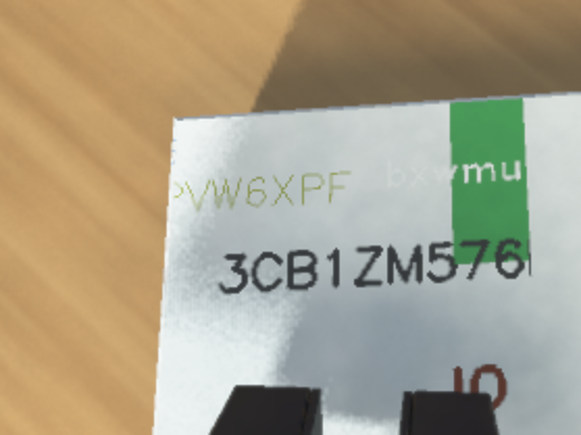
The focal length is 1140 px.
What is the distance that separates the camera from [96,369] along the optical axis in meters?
0.17

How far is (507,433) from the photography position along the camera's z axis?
0.13 m

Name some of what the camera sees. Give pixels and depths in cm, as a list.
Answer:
- box (477, 292): 13.5 cm

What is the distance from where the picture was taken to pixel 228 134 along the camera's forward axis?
150 millimetres

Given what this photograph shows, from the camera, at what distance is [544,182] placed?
0.451 feet
